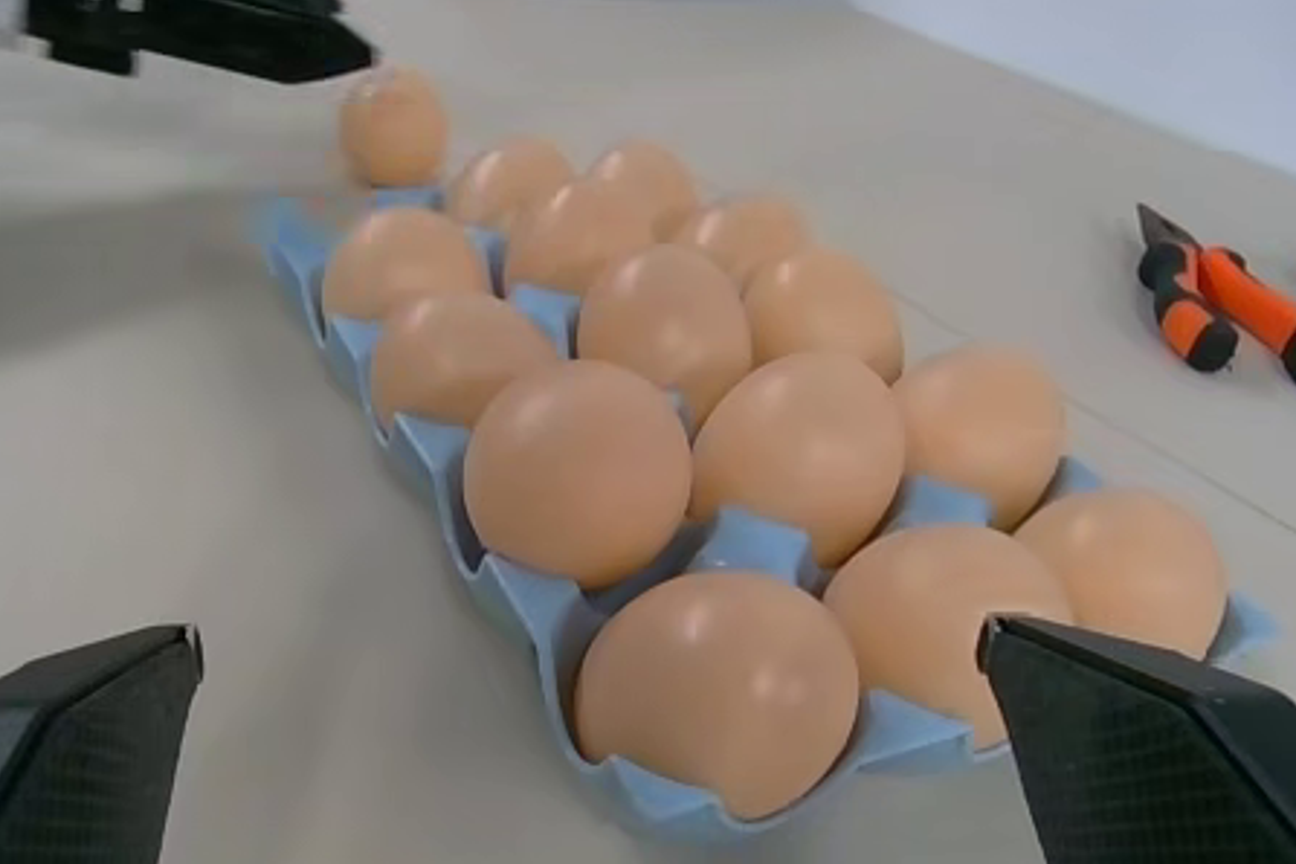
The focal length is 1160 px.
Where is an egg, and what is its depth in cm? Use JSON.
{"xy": [720, 682], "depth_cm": 17.7}
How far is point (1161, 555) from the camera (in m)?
0.215
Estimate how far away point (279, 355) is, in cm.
31.6
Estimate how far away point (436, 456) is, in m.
0.226
